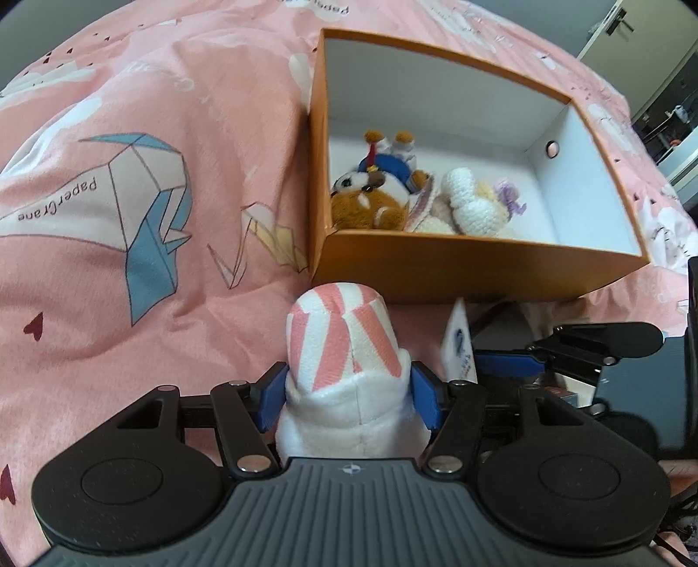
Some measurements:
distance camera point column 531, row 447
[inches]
2.3 inches
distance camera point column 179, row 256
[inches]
6.5 inches
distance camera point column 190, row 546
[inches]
1.4 inches
